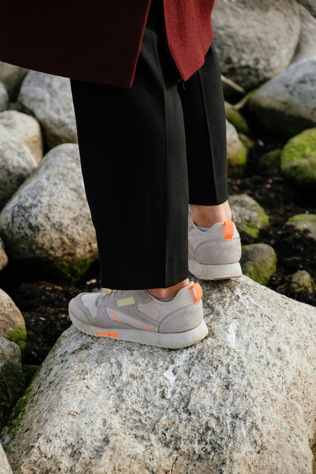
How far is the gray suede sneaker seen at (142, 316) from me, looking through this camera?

49.9 inches

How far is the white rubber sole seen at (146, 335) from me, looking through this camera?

50.7 inches

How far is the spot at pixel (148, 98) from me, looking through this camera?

43.4 inches

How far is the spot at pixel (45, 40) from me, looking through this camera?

42.2 inches

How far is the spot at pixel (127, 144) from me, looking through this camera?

44.0 inches

